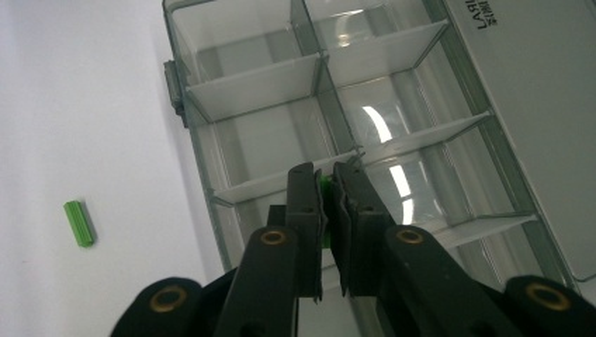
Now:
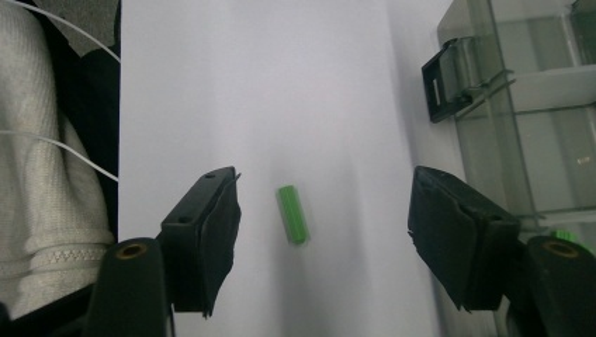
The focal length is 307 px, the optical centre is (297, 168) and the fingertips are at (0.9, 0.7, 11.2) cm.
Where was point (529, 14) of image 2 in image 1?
[266, 30]
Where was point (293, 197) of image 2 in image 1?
[78, 210]
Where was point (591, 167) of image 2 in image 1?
[318, 146]
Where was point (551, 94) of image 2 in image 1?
[257, 93]
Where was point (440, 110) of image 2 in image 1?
[181, 119]
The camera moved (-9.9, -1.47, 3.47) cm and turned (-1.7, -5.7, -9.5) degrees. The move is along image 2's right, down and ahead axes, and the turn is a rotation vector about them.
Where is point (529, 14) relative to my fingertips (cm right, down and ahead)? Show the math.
Same point in image 1: (266, 30)
Lens distortion: small
Corrected for the turn = (266, 30) rotated by (1.7, 5.7, 9.5) degrees = (321, 18)
Shift in x = 321 − 529 = -208 px
Pixels from centre = 321 − 297 = 24 px
Depth = (focal length × move right − pixels from centre × move ahead) ÷ shift = (307 × (-9.9) − 24 × 3.47) ÷ (-208) = (-3039.3 − 83.28) ÷ (-208) = -3122.58 ÷ (-208) = 15.0 cm
Right of the camera ≈ 11.5 cm
Down from the camera ≈ -7.6 cm
From the fingertips = (right, down, depth) − fingertips = (11.5, -7.6, 15.0) − (0.9, 0.7, 11.2) = (10.6, -8.3, 3.8) cm
Between the fingers? no
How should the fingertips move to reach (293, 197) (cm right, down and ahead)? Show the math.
Same point in image 1: (78, 210)
Lens distortion: small
Corrected for the turn = (78, 210) rotated by (1.7, 5.7, 9.5) degrees = (119, 167)
Shift in x = 119 − 293 = -174 px
Pixels from centre = 119 − 297 = -178 px
Depth = (focal length × move right − pixels from centre × move ahead) ÷ shift = (307 × (-9.9) − (-178) × 3.47) ÷ (-174) = (-3039.3 − (-617.66)) ÷ (-174) = -2421.64 ÷ (-174) = 13.9 cm
Right of the camera = (x − centre x) × depth ÷ focal length = (293 − 297) × 13.9 ÷ 307 = -0.2 cm
Down from the camera = (y − centre y) × depth ÷ focal length = (197 − 168) × 13.9 ÷ 307 = 1.3 cm
From the fingertips = (right, down, depth) − fingertips = (-0.2, 1.3, 13.9) − (0.9, 0.7, 11.2) = (-1.1, 0.6, 2.7) cm
Between the fingers? no
